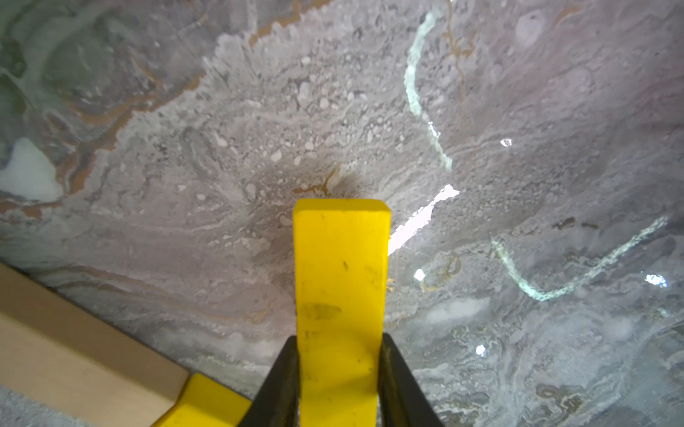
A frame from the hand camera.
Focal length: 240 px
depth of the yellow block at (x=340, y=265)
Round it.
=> 7 centimeters
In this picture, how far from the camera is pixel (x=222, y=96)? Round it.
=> 8 centimeters
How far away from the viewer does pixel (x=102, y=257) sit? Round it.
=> 9 centimeters
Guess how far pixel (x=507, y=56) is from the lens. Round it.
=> 9 centimeters
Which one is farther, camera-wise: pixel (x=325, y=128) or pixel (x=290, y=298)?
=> Pixel (x=290, y=298)
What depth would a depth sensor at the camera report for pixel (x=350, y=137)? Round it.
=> 9 centimeters
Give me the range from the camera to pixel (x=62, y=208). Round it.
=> 8 centimeters
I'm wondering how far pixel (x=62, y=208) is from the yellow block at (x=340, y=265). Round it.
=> 10 centimeters
